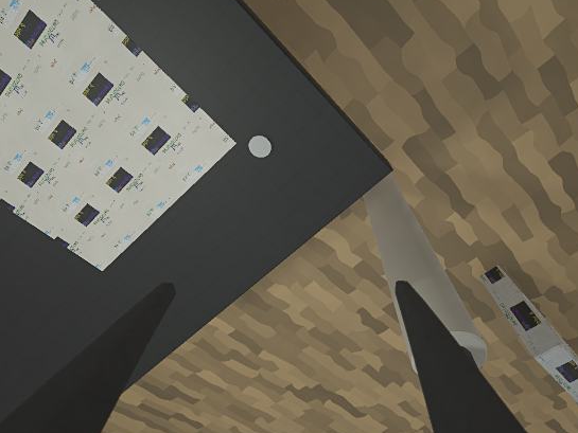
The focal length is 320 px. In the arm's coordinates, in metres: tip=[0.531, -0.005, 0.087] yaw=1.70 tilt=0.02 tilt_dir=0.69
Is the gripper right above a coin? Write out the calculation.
Coin: at (260, 146)
Spot straight below the gripper: (303, 149)
Offset right in the image: about -0.037 m
Offset up in the image: about 0.004 m
Image right, in the arm's axes = (cos(yaw), sin(yaw)) = (cos(1.70), sin(1.70)) = (-0.129, 0.992)
Image up, in the arm's axes = (-sin(yaw), cos(yaw)) = (-0.992, -0.129)
Move = offset right * image right + offset up * image up = -0.037 * (-0.129, 0.992) + 0.004 * (-0.992, -0.129) = (0.001, -0.037) m
Target = tip + move = (0.531, -0.005) + (0.001, -0.037) = (0.532, -0.042) m
Distance to move = sqrt(0.001^2 + (-0.037)^2) = 0.037 m
Lined up (within 0.02 m)? 0.037 >= 0.02, so no
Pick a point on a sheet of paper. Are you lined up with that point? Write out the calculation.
Sheet of paper: at (80, 114)
Spot straight below the gripper: (303, 149)
Offset right in the image: about -0.183 m
Offset up in the image: about 0.033 m
Image right, in the arm's axes = (cos(yaw), sin(yaw)) = (cos(1.70), sin(1.70)) = (-0.129, 0.992)
Image up, in the arm's axes = (-sin(yaw), cos(yaw)) = (-0.992, -0.129)
Move = offset right * image right + offset up * image up = -0.183 * (-0.129, 0.992) + 0.033 * (-0.992, -0.129) = (-0.009, -0.186) m
Target = tip + move = (0.531, -0.005) + (-0.009, -0.186) = (0.522, -0.191) m
Distance to move = sqrt((-0.009)^2 + (-0.186)^2) = 0.186 m
Lined up (within 0.02 m)? 0.186 >= 0.02, so no
